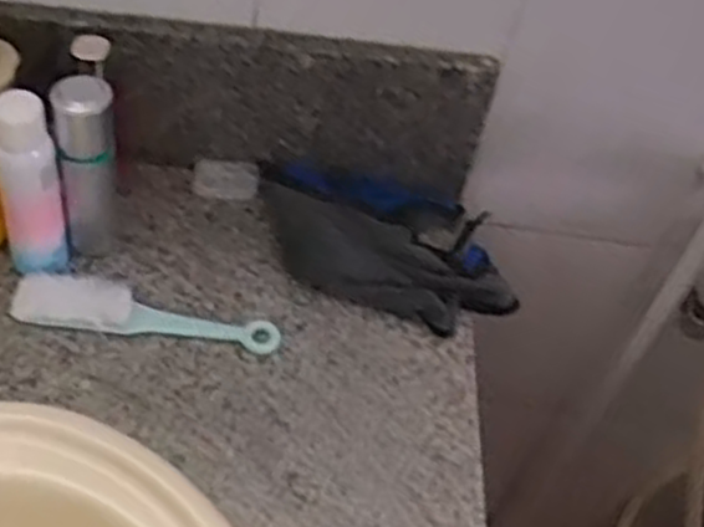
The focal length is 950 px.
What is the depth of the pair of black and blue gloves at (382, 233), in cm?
79.1
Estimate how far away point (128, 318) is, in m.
0.72
